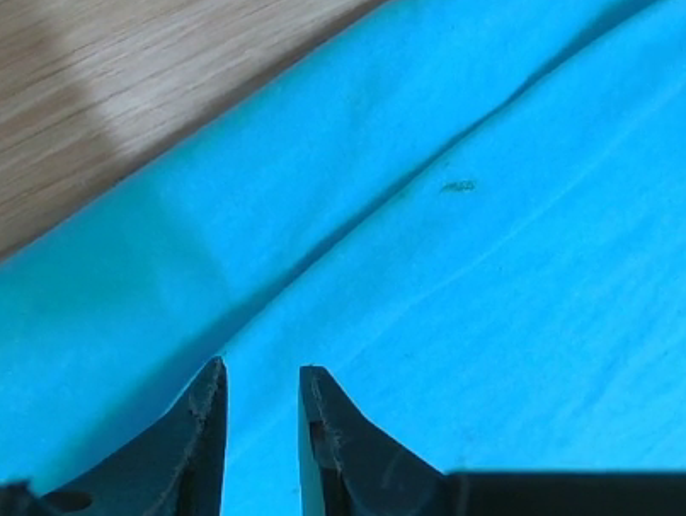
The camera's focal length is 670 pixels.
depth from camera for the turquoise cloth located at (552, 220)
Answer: 23 centimeters
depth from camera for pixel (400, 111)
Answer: 18 centimeters
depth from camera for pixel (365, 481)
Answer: 8 centimeters
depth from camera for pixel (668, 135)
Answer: 24 centimeters
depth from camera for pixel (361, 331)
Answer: 20 centimeters
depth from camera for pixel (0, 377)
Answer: 15 centimeters
